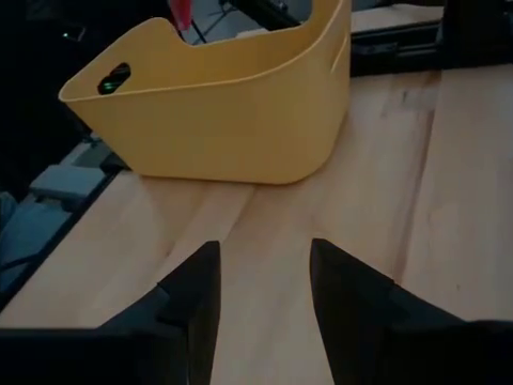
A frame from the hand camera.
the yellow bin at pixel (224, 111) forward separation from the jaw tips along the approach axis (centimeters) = 16.5
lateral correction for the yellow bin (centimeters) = left: 1.0
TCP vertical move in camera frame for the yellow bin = up
